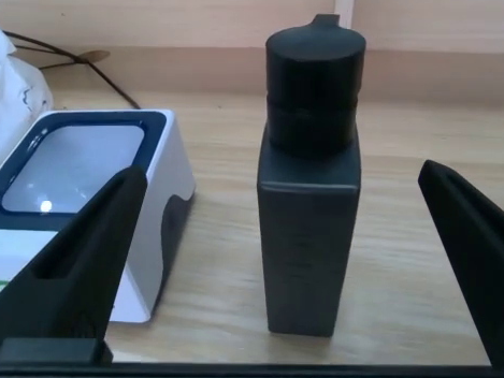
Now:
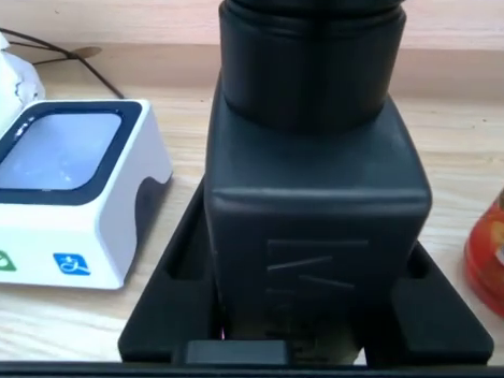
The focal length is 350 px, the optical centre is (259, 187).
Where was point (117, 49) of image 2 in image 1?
[126, 53]
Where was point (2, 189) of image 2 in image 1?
[15, 212]
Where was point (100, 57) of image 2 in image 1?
[109, 61]
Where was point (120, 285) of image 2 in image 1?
[148, 318]
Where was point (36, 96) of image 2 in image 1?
[44, 103]
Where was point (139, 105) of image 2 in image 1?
[162, 116]
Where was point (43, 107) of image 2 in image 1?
[57, 118]
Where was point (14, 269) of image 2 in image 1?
hidden
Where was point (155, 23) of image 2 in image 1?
[166, 25]
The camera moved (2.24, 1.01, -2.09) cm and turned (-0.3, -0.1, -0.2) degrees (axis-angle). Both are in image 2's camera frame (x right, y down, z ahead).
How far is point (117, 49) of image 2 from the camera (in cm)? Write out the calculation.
Same point in image 1: (126, 53)
Lens distortion: small
Without the rotation = (126, 53) rotated by (0.3, 0.1, 0.2) degrees = (127, 51)
Disparity in x = 127 - 117 = 10 px
Pixels from centre = 127 - 259 = -132 px
Depth = (focal length * move right - pixels from centre * move ahead) / disparity = (350 * 2.24 - (-132) * (-2.09)) / 10 = (784 - 275.88) / 10 = 508.12 / 10 = 50.8 cm
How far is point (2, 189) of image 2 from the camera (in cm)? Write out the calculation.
Same point in image 1: (15, 212)
Lens distortion: small
Without the rotation = (15, 212) rotated by (0.3, 0.1, 0.2) degrees = (16, 209)
Disparity in y = 209 - 189 = 20 px
Pixels from centre = 209 - 187 = 22 px
Depth = (focal length * move down - pixels from centre * move ahead) / disparity = (350 * 1.01 - 22 * (-2.09)) / 20 = (353.5 - (-45.98)) / 20 = 399.48 / 20 = 20.0 cm
